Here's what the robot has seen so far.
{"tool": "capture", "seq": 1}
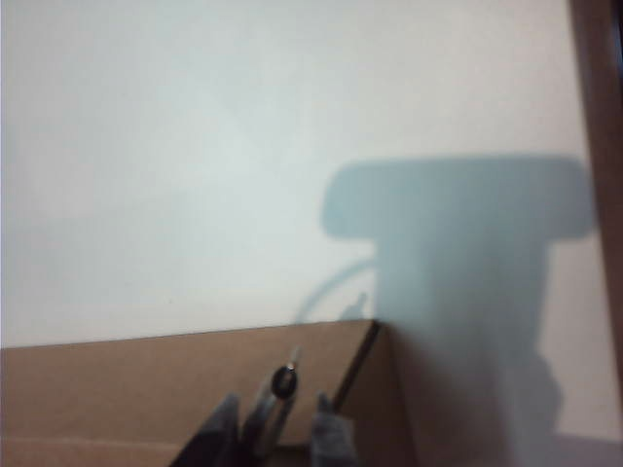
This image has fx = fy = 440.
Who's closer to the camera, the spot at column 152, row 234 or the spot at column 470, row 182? The spot at column 470, row 182.
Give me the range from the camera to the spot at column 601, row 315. Around 0.135 m.
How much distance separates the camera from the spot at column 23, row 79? Around 0.193 m.
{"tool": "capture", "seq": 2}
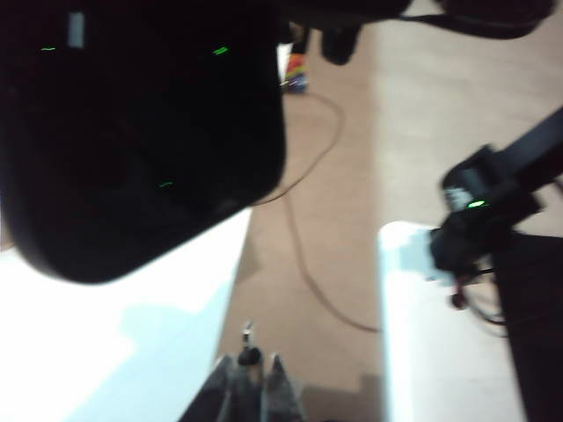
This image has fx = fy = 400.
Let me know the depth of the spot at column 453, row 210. Around 0.427 m.
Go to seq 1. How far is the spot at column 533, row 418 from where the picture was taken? Around 0.151 m.
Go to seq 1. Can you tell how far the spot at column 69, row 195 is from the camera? Around 0.201 m.
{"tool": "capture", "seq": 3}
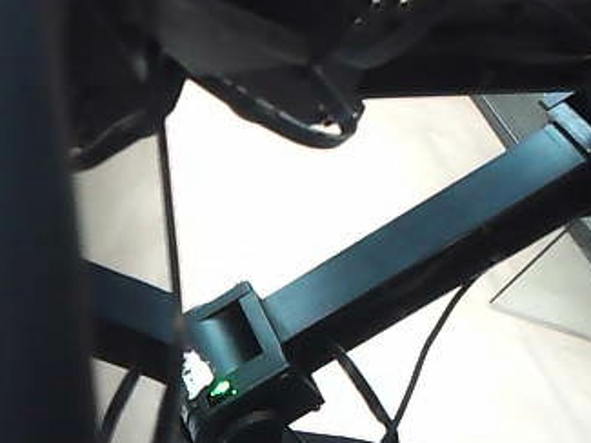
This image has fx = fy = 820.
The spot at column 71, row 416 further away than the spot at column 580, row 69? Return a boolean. False
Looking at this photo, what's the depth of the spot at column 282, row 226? Around 2.487 m.
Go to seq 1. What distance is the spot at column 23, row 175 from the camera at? Around 0.208 m.
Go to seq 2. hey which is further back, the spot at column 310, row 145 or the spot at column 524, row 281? The spot at column 310, row 145.
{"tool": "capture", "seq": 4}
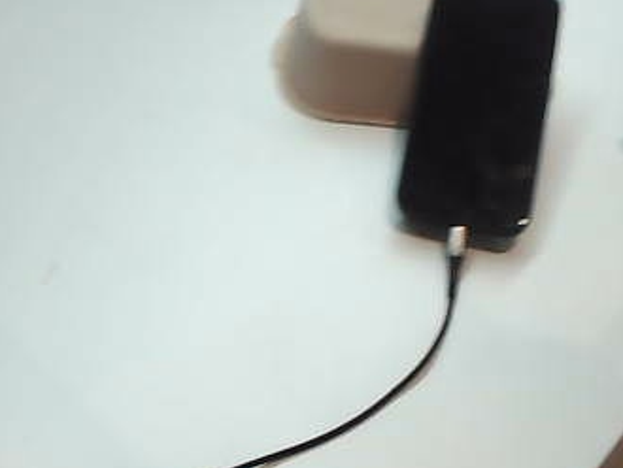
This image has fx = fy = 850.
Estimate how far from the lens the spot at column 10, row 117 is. Around 0.558 m.
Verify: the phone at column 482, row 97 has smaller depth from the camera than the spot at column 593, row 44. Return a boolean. True
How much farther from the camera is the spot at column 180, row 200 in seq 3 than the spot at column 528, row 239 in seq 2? 1.734 m.
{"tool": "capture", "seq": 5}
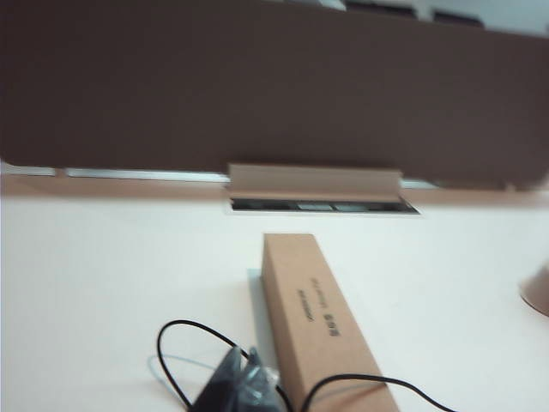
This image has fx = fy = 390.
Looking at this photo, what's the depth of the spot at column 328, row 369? Around 0.304 m.
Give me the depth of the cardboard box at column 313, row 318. Around 0.355 m.
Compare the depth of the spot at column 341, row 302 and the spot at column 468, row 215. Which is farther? The spot at column 468, row 215.
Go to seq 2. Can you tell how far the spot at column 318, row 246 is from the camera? Around 1.454 m.
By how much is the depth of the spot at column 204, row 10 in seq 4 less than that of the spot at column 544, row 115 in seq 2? 1.726 m.
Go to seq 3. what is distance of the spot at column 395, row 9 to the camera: Around 0.319 m.
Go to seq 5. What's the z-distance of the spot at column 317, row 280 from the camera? Around 0.411 m.
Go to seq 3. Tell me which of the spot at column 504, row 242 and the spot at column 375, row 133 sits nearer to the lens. The spot at column 504, row 242.
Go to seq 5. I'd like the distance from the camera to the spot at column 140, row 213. Around 0.651 m.
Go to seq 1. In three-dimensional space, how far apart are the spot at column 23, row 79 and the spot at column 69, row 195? Around 0.053 m.
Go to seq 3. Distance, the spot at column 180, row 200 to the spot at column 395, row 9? Around 1.982 m.
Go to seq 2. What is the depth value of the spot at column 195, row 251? Around 0.441 m.
